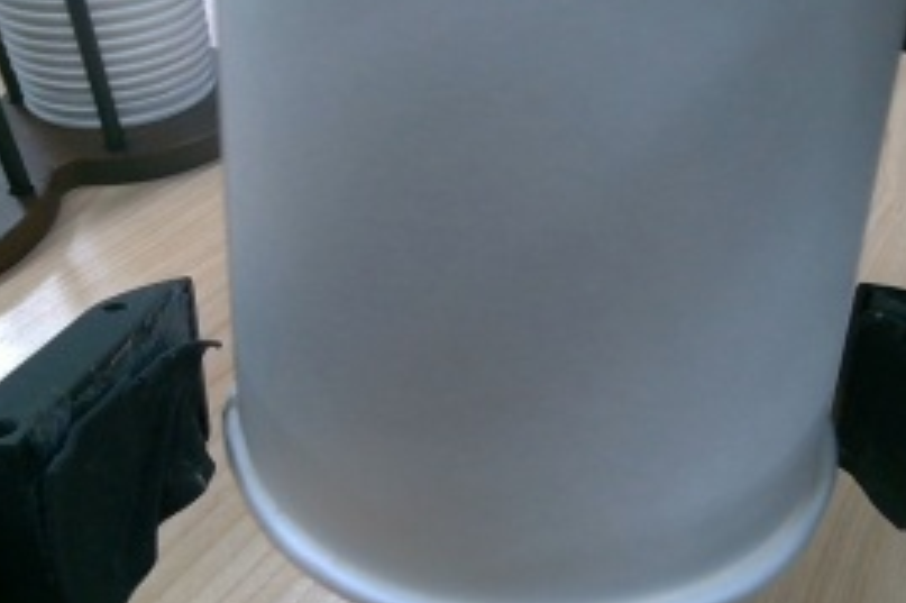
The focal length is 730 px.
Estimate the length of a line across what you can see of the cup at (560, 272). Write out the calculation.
Actual size: about 5.8 cm
Opposite edges: (230, 272), (853, 272)
Size in the image = 853 - 230 = 623 px
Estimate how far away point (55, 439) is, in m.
0.066
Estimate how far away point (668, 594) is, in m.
0.069
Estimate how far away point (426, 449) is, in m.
0.070
